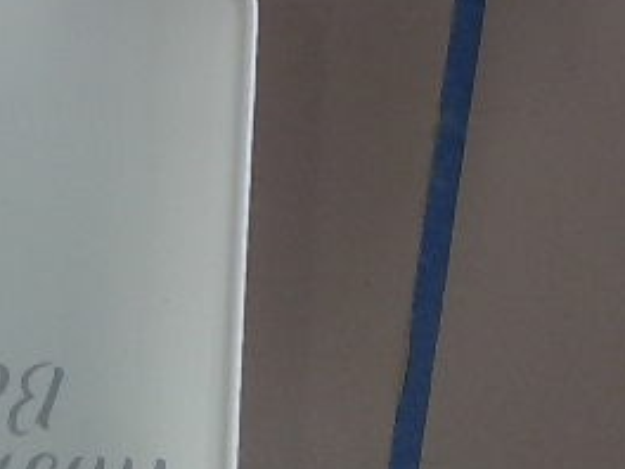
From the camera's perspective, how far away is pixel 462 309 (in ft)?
1.216

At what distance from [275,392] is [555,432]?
3.75 inches

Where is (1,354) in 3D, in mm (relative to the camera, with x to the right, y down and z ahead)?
(-103, 39, 360)

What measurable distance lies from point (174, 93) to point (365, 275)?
8.8 centimetres

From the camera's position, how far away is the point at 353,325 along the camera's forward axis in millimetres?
368

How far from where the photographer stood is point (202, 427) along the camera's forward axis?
366 millimetres

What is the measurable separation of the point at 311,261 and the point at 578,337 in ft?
0.307

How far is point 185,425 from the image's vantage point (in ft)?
1.201

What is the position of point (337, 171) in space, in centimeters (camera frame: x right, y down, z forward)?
(0.8, -2.1, 36.3)

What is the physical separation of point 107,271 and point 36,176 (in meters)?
0.039

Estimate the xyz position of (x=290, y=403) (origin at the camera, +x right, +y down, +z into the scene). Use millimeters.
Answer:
(-8, 56, 369)

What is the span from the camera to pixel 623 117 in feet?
1.208

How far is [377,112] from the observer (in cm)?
36.2

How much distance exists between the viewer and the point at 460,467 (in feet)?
1.233

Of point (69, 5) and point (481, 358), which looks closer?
point (69, 5)

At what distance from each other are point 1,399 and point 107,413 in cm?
3.5

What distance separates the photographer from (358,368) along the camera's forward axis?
370 millimetres

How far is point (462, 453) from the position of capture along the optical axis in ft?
1.232

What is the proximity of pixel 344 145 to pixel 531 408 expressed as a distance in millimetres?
109
